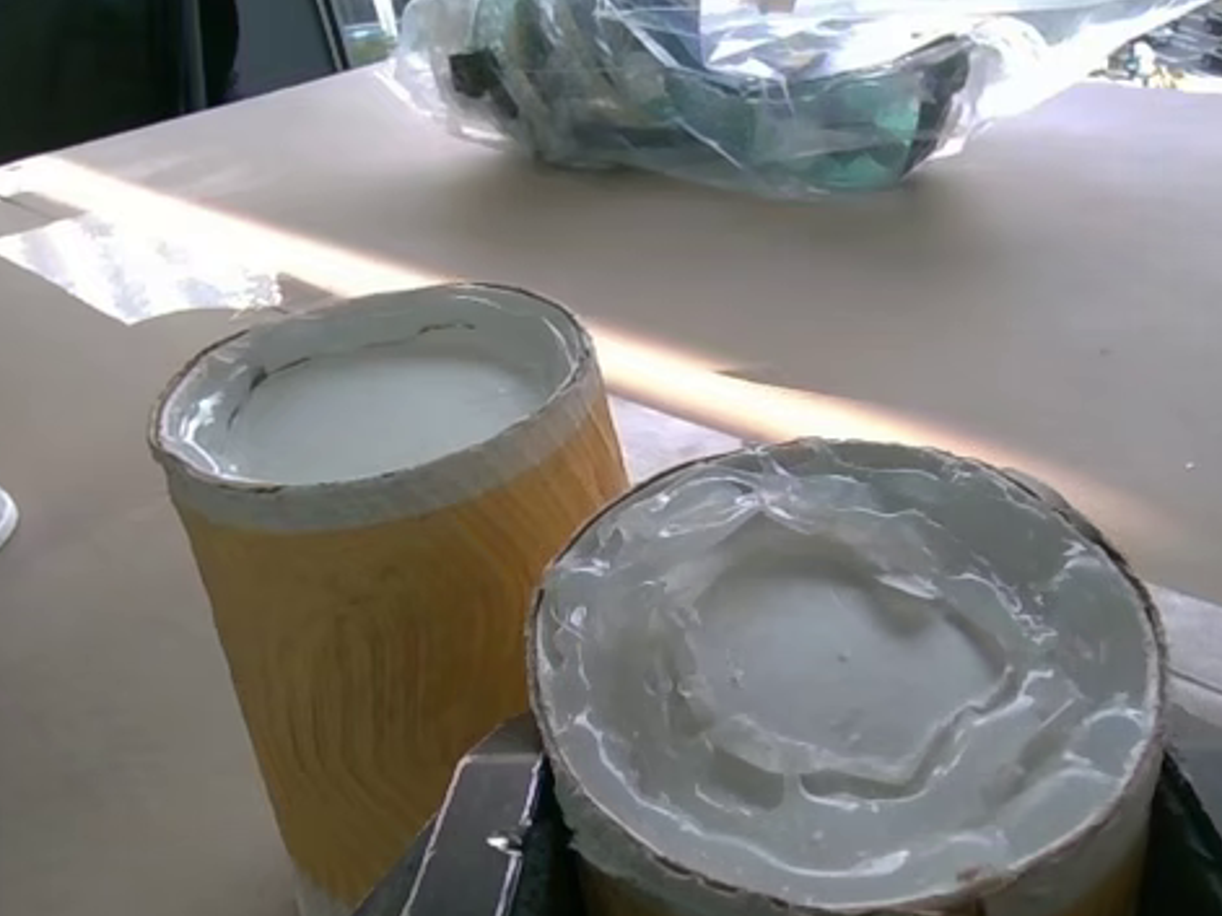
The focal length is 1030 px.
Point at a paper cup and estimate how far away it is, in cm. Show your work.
Position in the image: (847, 678)
Opposite edges: (574, 835), (1142, 835)
Apparent size = 1142 - 574 = 568 px
True size ≈ 3.9 cm
Distance = focal length * true size / apparent size = 1030 * 3.9 / 568 = 7.1 cm
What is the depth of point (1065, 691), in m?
0.07
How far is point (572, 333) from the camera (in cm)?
12.3
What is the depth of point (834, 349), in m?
0.29
